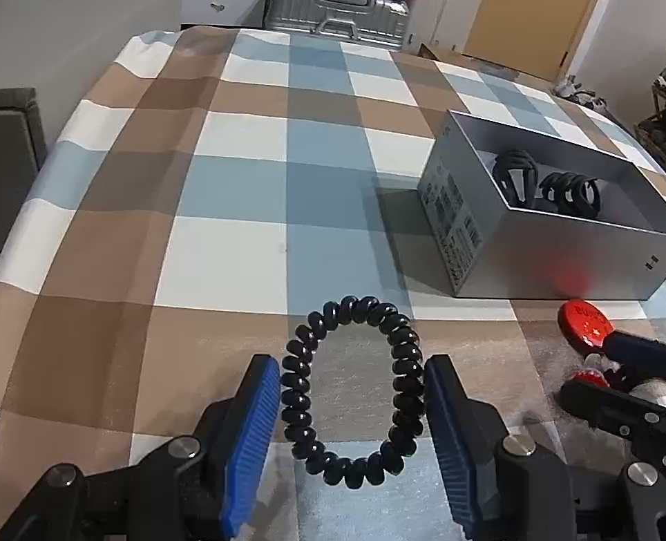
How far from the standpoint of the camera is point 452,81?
46.5 cm

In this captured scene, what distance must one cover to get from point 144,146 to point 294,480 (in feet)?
0.765

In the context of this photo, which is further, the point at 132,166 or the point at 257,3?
the point at 257,3

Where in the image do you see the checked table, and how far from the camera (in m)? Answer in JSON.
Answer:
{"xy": [224, 177], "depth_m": 0.257}

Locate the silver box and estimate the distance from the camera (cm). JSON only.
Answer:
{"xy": [551, 233], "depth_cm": 19.3}

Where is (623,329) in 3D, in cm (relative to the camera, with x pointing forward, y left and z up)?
(23.4, -19.3, -4.0)

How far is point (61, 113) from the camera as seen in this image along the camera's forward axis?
10.22 inches

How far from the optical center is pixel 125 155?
0.253m

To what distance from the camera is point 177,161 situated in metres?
0.259

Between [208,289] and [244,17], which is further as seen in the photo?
[244,17]

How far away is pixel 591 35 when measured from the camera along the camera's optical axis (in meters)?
1.870

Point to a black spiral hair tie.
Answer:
(350, 390)

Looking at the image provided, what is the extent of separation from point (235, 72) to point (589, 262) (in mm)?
339

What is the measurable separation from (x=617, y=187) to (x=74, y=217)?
15.49 inches

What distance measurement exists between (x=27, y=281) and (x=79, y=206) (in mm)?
60

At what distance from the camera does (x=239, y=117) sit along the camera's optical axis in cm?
30.9

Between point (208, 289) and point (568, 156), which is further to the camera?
point (568, 156)

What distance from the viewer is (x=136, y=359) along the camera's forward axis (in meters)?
0.164

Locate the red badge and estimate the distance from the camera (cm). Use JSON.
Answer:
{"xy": [586, 325], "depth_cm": 21.9}

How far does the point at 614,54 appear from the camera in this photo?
5.707 feet

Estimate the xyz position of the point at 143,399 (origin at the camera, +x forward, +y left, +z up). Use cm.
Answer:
(15.4, 7.6, -5.2)
